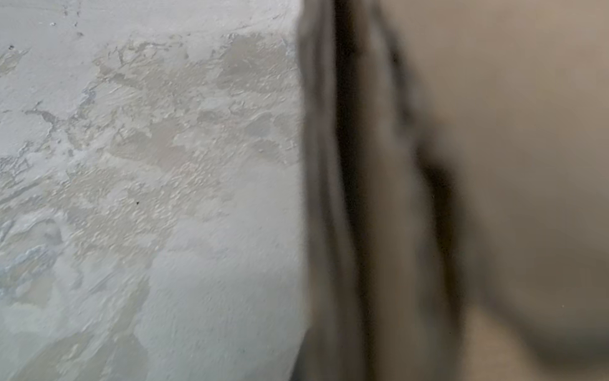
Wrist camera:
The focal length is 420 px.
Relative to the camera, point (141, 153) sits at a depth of 8.3 inches.
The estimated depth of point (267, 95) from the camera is 8.6 inches.
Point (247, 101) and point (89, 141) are 3.1 inches apart.
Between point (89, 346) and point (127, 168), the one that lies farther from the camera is point (127, 168).
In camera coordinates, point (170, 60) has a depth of 9.2 inches.
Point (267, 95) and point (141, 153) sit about 2.6 inches from each other.
